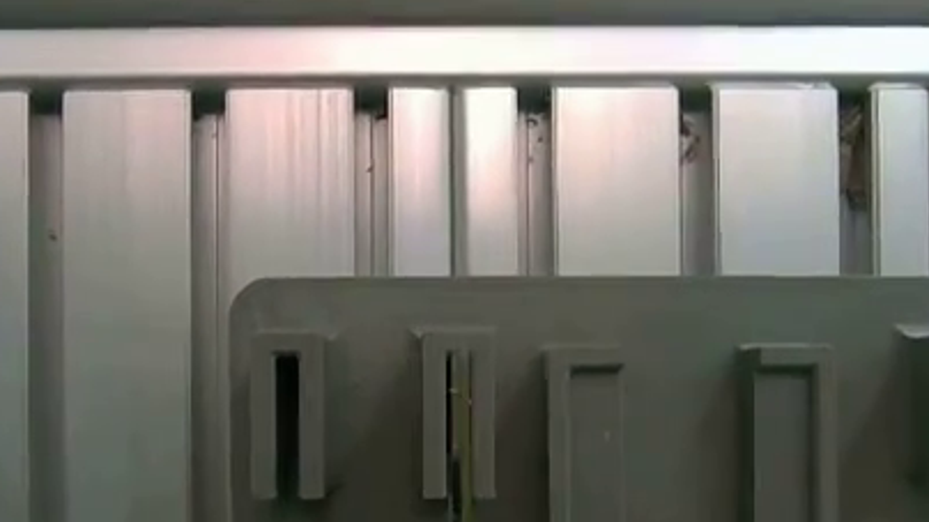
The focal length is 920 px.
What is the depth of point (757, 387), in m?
0.208
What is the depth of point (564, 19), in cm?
22.3
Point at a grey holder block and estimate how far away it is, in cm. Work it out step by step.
Location: (582, 373)
Opposite edges: (549, 478), (625, 477)
Size in the image = sqrt((625 - 549)^2 + (478 - 477)^2) = 76 px
True size ≈ 1.8 cm
Distance from the camera = focal length * true size / size in the image = 920 * 1.8 / 76 = 21.8 cm
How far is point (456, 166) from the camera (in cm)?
22.3
